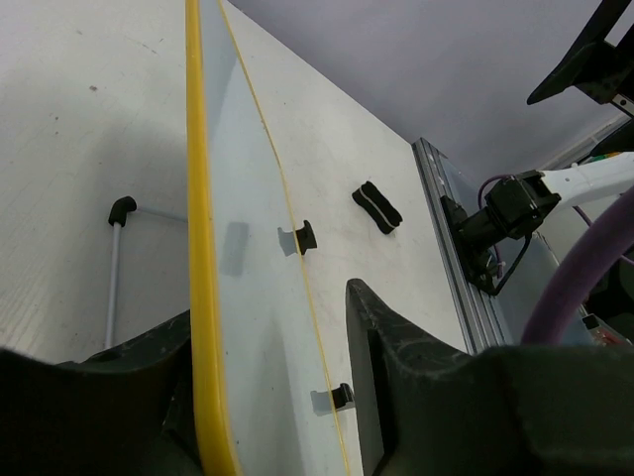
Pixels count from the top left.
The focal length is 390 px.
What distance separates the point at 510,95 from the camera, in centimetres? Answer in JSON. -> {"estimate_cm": 79.0}
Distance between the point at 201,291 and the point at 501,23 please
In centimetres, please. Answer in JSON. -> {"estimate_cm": 81.4}
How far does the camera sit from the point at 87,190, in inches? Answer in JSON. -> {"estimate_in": 10.6}
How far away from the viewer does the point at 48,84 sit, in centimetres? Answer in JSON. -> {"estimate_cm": 29.9}
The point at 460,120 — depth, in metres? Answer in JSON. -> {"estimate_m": 0.829}
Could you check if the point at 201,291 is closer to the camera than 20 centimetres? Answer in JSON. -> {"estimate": true}
